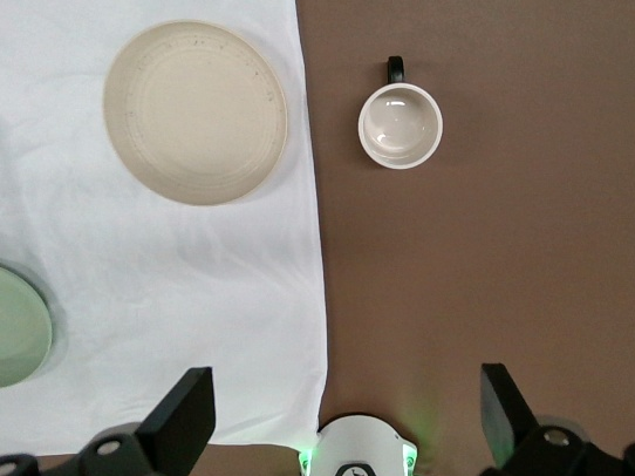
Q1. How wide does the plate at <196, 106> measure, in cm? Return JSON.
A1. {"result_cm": 22.5}

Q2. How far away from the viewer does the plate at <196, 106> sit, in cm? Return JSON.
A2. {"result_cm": 57.3}

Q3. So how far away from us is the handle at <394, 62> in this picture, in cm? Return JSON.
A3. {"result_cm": 53.6}

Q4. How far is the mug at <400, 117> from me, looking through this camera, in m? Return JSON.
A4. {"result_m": 0.576}

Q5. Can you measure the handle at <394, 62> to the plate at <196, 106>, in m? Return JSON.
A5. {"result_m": 0.256}

